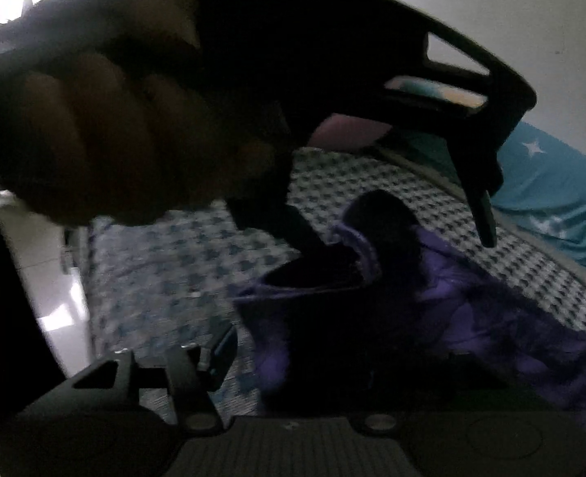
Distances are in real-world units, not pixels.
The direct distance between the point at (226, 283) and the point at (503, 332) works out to 21.1 centimeters.
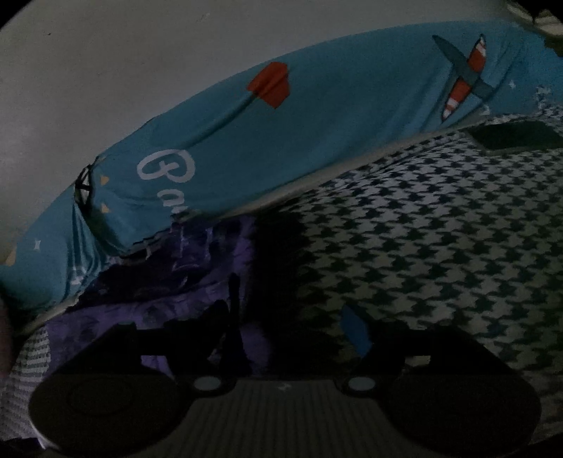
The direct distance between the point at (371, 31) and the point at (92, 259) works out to 57.9 centimeters.
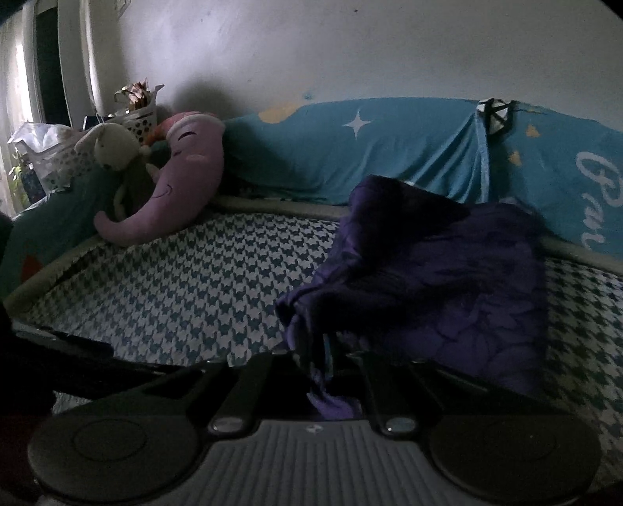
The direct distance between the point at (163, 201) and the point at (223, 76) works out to 38.8 centimeters.
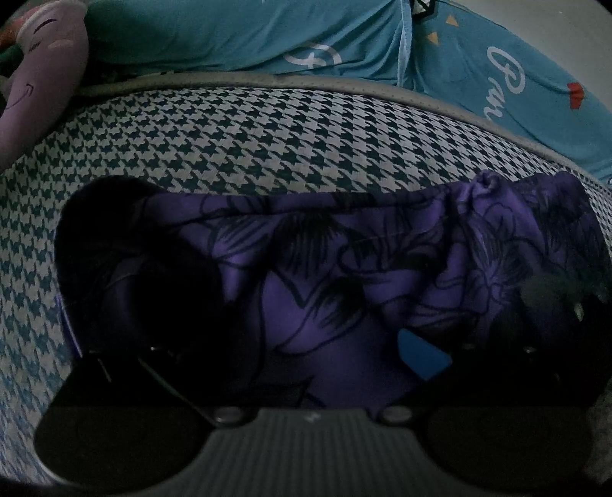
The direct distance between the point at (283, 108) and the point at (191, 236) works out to 20.0 centimeters.
